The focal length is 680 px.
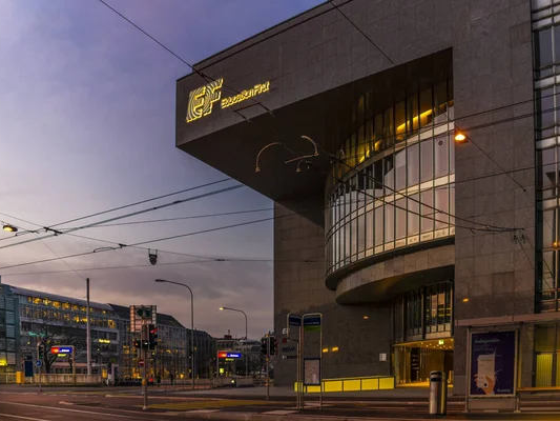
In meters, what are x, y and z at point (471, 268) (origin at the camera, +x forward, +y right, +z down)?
(31.23, 8.85, 2.70)

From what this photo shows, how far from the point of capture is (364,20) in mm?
36431

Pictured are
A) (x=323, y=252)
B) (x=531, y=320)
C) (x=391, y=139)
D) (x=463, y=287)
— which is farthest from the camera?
(x=323, y=252)

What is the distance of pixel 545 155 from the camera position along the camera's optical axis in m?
29.7

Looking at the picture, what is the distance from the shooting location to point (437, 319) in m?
40.2

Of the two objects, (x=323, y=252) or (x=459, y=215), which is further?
(x=323, y=252)

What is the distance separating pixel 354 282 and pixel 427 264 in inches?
372

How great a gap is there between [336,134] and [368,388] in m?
16.7

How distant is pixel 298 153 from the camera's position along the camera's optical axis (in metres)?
46.9

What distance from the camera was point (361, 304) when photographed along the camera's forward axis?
172 feet

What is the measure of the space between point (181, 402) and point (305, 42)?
21077 mm

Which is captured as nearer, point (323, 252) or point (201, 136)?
point (201, 136)

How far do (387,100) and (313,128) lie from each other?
6.21 m

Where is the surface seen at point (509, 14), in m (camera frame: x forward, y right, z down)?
(31.14, 10.58, -9.05)

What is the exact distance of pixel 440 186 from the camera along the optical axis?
113 ft

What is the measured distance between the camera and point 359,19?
3665cm

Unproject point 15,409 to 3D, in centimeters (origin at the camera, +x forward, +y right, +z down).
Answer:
(2818, -1093, 822)

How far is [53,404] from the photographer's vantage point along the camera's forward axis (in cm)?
3384

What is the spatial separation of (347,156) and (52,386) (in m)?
44.2

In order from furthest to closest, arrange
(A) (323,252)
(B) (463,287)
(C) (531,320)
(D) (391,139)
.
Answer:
(A) (323,252) > (D) (391,139) > (B) (463,287) > (C) (531,320)

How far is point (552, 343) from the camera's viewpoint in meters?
28.4

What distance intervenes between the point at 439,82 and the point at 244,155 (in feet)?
54.2

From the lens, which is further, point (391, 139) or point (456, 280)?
point (391, 139)
